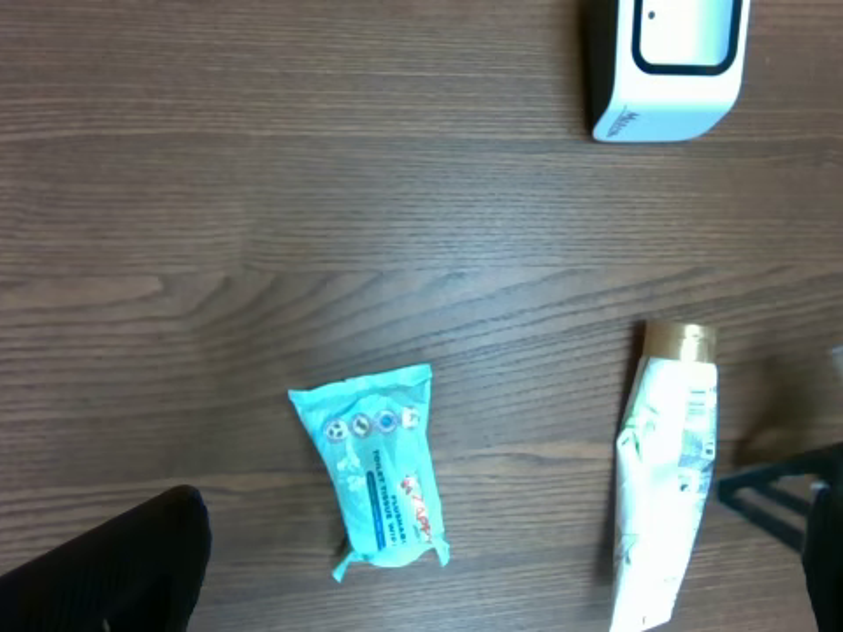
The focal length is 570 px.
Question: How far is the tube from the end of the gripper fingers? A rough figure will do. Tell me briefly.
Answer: About 32cm.

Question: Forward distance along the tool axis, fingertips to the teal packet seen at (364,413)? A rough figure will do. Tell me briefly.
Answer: Roughly 22cm.

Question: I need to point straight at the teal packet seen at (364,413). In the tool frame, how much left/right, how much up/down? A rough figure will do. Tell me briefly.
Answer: You'd move 8cm to the left and 13cm down.

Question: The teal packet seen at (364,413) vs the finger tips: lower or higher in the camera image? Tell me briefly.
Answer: In the camera image, the teal packet seen at (364,413) appears higher than the finger tips.

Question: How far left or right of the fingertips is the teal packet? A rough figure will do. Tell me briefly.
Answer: 8cm to the left or so.

